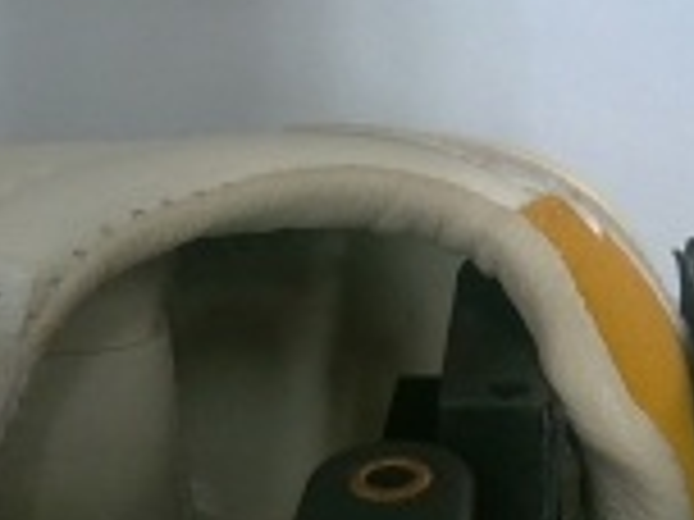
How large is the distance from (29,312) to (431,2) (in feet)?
0.30

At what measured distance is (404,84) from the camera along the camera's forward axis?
0.513 feet

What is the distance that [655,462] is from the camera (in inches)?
3.04

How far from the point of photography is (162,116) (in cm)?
16.0

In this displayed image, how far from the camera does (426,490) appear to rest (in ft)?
0.23

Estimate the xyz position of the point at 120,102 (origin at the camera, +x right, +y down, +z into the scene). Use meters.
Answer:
(-0.034, -0.024, 0.161)

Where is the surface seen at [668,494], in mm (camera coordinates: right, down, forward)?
(26, 19, 77)

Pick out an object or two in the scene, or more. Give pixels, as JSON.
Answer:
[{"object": "white shoe", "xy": [120, 335]}]

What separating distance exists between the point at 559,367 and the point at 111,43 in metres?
0.10

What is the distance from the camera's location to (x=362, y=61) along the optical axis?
0.16 m

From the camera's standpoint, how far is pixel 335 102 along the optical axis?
15.7 centimetres

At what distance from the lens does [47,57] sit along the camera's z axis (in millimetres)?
162

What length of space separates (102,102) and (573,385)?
0.340 feet

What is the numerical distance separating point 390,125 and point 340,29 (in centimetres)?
1.7

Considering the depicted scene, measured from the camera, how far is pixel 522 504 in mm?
76
